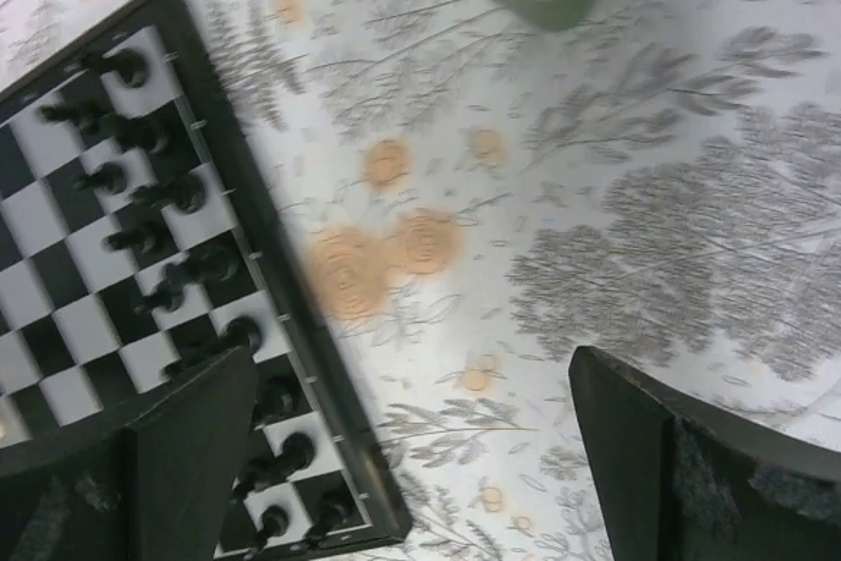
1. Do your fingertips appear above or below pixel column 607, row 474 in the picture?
above
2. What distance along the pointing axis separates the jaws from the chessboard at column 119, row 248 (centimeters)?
11.2 cm
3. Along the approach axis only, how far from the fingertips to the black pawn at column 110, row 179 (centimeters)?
13.3 cm
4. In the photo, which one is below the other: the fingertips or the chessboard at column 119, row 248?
the fingertips
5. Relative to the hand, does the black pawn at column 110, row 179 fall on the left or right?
left
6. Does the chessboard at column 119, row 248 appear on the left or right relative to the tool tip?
left
